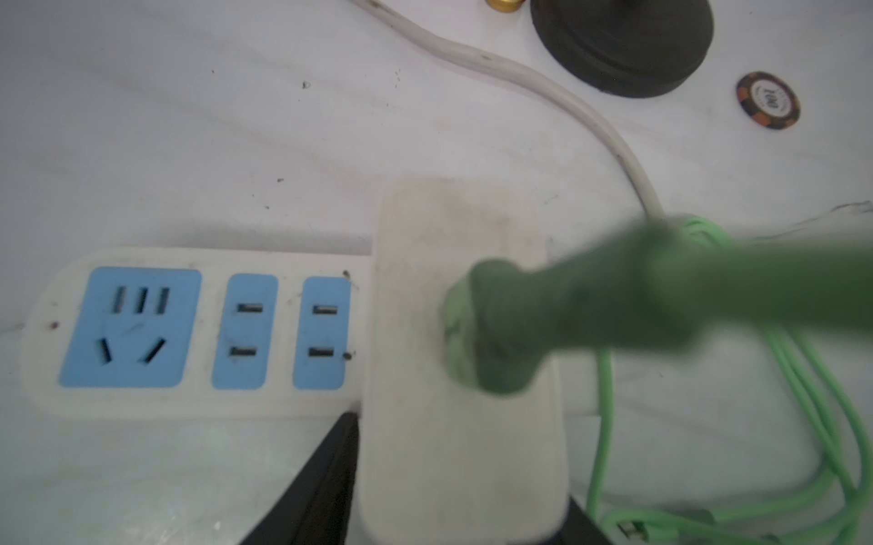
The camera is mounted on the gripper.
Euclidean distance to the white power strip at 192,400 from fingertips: 2.8 inches
